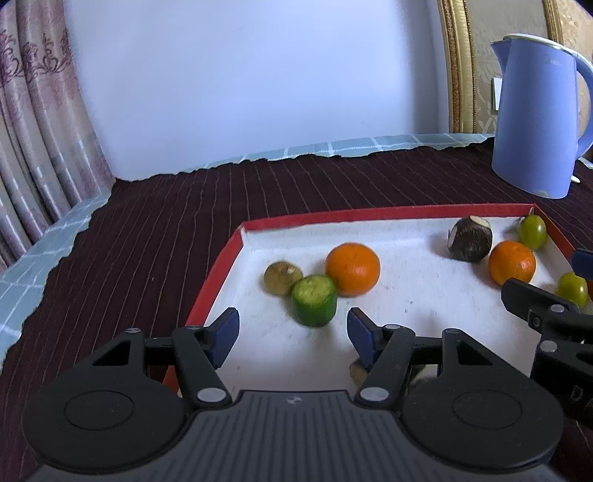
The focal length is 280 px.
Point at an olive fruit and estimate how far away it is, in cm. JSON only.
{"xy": [282, 278], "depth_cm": 21.4}
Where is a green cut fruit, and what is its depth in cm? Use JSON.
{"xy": [314, 300], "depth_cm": 18.5}
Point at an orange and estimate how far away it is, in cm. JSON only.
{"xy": [353, 268], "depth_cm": 19.7}
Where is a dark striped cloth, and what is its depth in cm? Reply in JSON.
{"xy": [167, 222], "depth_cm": 37.8}
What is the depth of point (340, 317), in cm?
20.0
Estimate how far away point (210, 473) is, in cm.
3.6
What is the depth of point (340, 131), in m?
0.747
